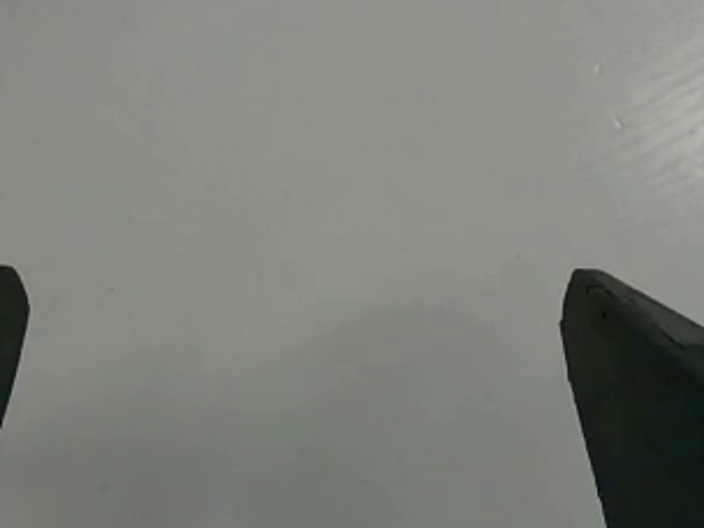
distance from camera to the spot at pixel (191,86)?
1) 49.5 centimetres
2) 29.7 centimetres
2) 29.7 centimetres
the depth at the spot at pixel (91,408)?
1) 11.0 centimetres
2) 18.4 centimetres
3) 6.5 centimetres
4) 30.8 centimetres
4) 30.8 centimetres
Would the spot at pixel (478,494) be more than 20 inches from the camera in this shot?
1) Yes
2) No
2) No
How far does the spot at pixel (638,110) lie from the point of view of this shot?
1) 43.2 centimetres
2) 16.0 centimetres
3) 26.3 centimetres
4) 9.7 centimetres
3) 26.3 centimetres
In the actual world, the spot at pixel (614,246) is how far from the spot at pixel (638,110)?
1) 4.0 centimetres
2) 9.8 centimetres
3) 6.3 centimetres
1) 4.0 centimetres
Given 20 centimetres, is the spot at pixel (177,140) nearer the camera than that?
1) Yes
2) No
2) No
